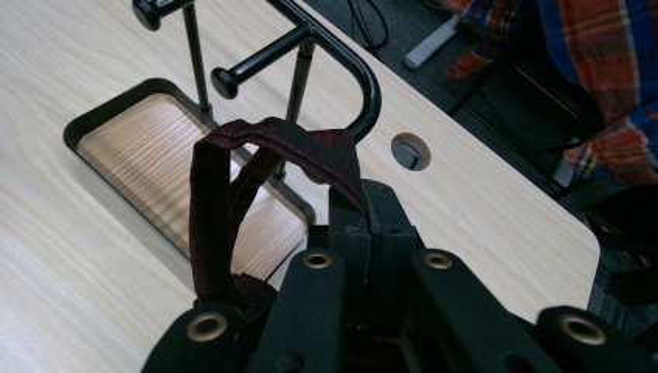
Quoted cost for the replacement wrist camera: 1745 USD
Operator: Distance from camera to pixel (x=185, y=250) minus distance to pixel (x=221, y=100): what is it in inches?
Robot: -3.0 in
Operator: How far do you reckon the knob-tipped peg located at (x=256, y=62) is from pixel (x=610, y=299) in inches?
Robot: 59.9 in
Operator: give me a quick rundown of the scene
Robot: A black gripper reaches over a light wood table, with a dark reddish fabric strap hanging at its fingers. Beyond it is a black metal stand with knob-ended arms and a wood-lined tray base. Past the table edge there's a dark floor and some orange and blue plaid fabric.
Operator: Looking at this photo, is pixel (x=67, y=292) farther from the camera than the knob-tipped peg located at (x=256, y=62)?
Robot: yep
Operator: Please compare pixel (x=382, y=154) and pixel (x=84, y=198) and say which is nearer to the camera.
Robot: pixel (x=84, y=198)
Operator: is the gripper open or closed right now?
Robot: The gripper looks closed, with its fingertips together.
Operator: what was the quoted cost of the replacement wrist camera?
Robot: 1745 USD
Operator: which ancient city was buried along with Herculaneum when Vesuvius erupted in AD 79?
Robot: Pompeii was buried in that eruption.
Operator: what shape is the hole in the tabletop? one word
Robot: Round
